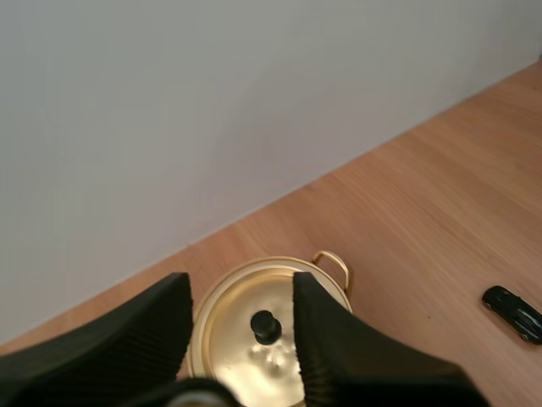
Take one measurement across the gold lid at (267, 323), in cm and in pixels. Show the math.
Actual size ≈ 14.5 cm
Edges: (232, 391), (300, 260)
Size in the image = √((300 − 232)² + (391 − 260)²) = 148 px
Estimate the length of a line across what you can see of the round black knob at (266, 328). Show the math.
Actual size ≈ 3.4 cm
Edges: (258, 311), (273, 342)
Size in the image = √((273 − 258)² + (342 − 311)²) = 34 px
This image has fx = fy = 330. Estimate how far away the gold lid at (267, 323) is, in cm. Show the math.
Distance = focal length × actual size ÷ size in the image = 330 × 14.5 ÷ 148 = 32.3 cm
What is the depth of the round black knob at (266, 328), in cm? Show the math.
Distance = focal length × actual size ÷ size in the image = 330 × 3.4 ÷ 34 = 33.0 cm
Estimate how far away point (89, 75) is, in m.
0.306
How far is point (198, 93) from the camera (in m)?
0.367
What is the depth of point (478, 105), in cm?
58.6
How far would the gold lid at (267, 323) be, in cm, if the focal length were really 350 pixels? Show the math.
Distance = focal length × actual size ÷ size in the image = 350 × 14.5 ÷ 148 = 34.3 cm
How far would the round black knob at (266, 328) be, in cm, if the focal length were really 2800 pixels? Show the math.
Distance = focal length × actual size ÷ size in the image = 2800 × 3.4 ÷ 34 = 280.0 cm
